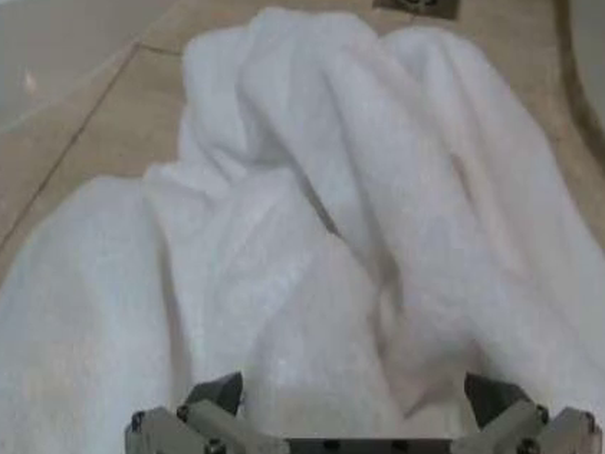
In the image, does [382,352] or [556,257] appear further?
[556,257]

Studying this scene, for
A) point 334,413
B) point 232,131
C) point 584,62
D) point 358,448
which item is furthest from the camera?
point 584,62

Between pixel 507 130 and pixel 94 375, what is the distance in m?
0.282

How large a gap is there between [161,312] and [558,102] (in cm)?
37.9

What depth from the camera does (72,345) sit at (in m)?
0.266

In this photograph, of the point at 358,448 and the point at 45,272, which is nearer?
the point at 358,448

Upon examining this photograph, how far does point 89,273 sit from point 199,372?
8.1cm

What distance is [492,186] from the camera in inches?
11.06

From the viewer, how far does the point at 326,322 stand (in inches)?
9.37

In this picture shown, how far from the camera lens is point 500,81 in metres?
0.312

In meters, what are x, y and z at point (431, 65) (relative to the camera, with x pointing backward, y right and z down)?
(-0.295, 0.084, -0.078)

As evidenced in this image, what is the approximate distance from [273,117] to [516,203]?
16.4 cm

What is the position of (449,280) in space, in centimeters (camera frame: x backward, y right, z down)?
(-22.3, 7.2, 2.0)

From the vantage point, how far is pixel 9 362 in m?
0.255

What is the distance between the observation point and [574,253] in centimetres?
30.1

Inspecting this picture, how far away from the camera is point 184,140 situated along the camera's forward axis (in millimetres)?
375

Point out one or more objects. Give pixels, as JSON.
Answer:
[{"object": "towel", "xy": [342, 240]}]

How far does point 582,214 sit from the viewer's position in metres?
0.368
